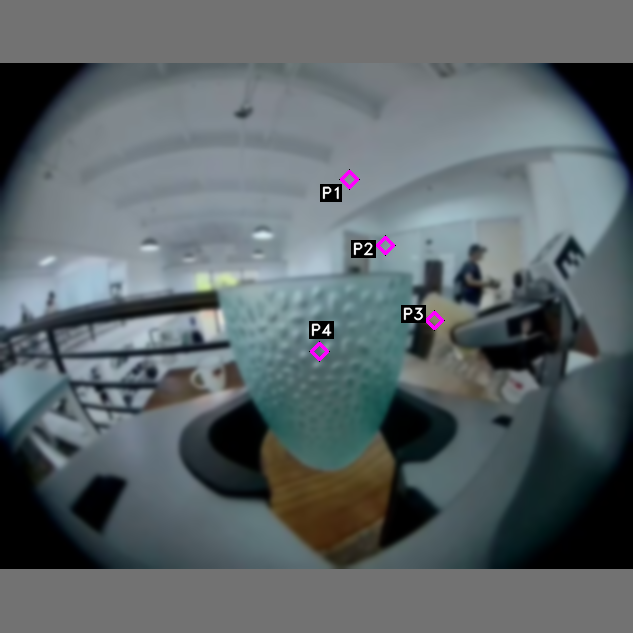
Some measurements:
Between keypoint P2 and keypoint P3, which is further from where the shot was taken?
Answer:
Keypoint P2 is further away.
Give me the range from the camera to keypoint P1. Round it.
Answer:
Around 7ft.
